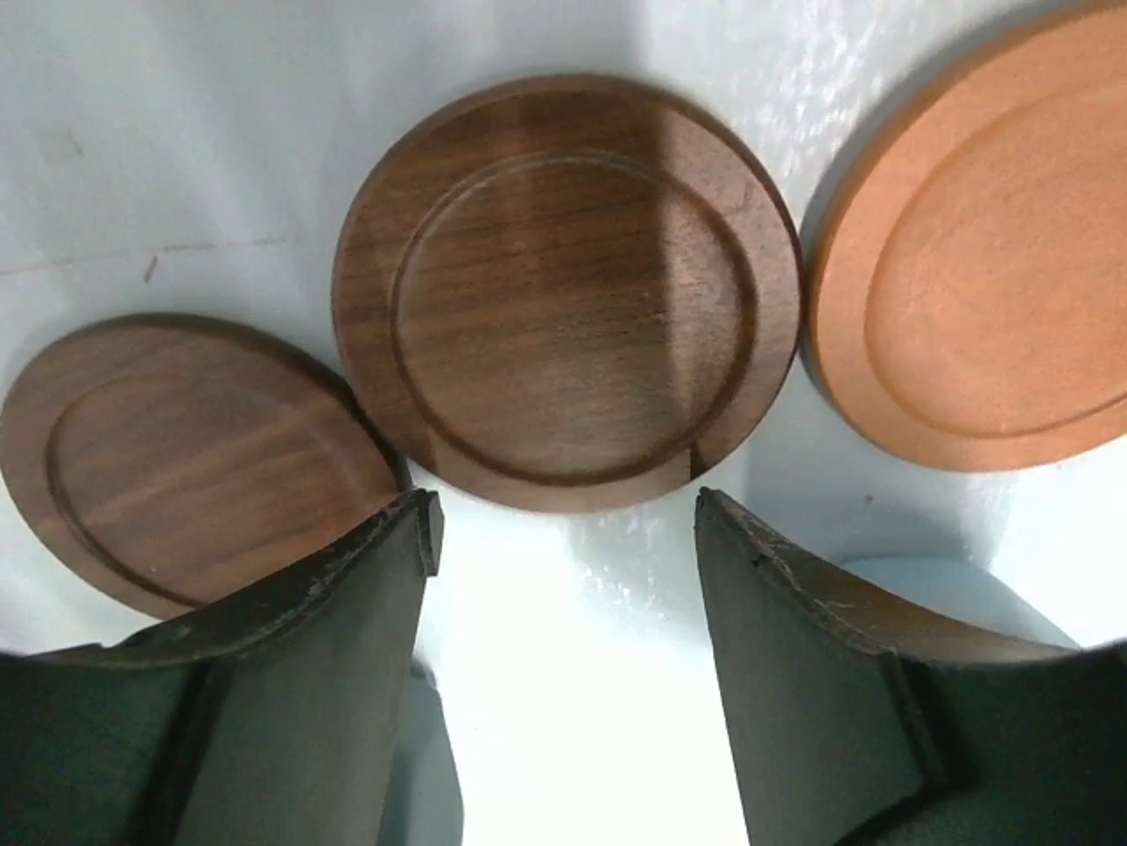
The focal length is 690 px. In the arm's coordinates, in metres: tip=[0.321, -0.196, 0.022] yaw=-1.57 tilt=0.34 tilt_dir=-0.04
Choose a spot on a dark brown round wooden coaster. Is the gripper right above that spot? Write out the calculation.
Dark brown round wooden coaster: pixel (566, 277)
Going straight down, the gripper lands at: (560, 505)
Gap right in the picture ≈ 0.002 m
Gap up in the picture ≈ 0.051 m
Picture right, in the arm's axes = (cos(yaw), sin(yaw)) = (cos(-1.57), sin(-1.57)) = (0.001, -1.000)
Picture up, in the arm's axes = (-sin(yaw), cos(yaw)) = (1.000, 0.001)
Move = gap right × picture right + gap up × picture up = 0.002 × (0.001, -1.000) + 0.051 × (1.000, 0.001) = (0.051, -0.002) m
Goal = tip + move = (0.321, -0.196) + (0.051, -0.002) = (0.372, -0.198) m
Distance to move = √(0.051² + (-0.002)²) = 0.051 m
Lined up (within 0.02 m)? 0.051 ≥ 0.02, so no
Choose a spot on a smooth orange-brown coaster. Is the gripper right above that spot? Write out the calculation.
Smooth orange-brown coaster: pixel (969, 321)
Going straight down, the gripper lands at: (560, 505)
Gap right in the picture ≈ 0.081 m
Gap up in the picture ≈ 0.041 m
Picture right, in the arm's axes = (cos(yaw), sin(yaw)) = (cos(-1.57), sin(-1.57)) = (0.001, -1.000)
Picture up, in the arm's axes = (-sin(yaw), cos(yaw)) = (1.000, 0.001)
Move = gap right × picture right + gap up × picture up = 0.081 × (0.001, -1.000) + 0.041 × (1.000, 0.001) = (0.041, -0.081) m
Goal = tip + move = (0.321, -0.196) + (0.041, -0.081) = (0.362, -0.277) m
Distance to move = √(0.041² + (-0.081)²) = 0.091 m
Lined up (within 0.02 m)? 0.091 ≥ 0.02, so no
